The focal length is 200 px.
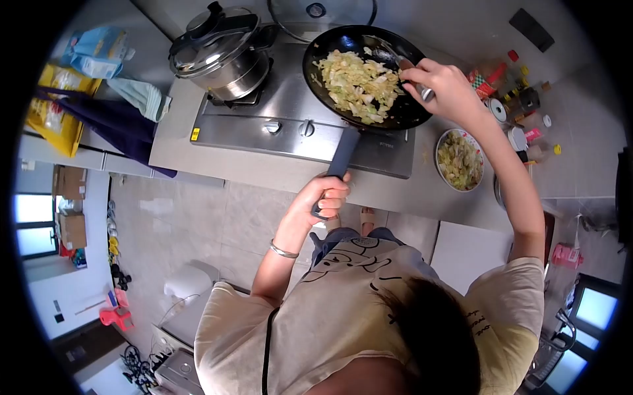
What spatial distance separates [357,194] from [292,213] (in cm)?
25.9

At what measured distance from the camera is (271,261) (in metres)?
0.352

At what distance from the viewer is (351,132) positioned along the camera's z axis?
365 millimetres

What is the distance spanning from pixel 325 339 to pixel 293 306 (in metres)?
0.071

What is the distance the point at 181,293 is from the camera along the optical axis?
1.048m

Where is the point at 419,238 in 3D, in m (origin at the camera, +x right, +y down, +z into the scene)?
(0.757, 0.316, 1.469)

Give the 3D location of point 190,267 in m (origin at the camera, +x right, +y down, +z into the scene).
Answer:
(-1.187, 0.609, 1.434)

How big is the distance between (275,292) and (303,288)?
0.389 ft

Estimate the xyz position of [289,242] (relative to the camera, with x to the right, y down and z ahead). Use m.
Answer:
(-0.062, 0.076, 0.343)

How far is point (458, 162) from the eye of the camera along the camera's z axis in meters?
0.484

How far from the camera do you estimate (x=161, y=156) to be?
0.607 m

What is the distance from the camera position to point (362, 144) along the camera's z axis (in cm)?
51.8

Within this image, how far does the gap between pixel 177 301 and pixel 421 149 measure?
158.6 cm

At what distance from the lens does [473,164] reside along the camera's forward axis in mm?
490

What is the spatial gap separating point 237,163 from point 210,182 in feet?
3.675

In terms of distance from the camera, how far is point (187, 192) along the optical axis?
4.849 ft

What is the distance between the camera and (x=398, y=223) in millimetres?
1440

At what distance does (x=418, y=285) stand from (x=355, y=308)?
8.6cm
